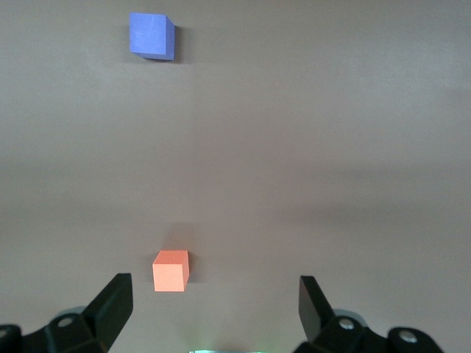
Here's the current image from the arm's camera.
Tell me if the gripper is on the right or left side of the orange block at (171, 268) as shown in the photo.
right
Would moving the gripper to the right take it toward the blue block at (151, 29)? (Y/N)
N
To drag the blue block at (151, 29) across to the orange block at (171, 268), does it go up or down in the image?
down
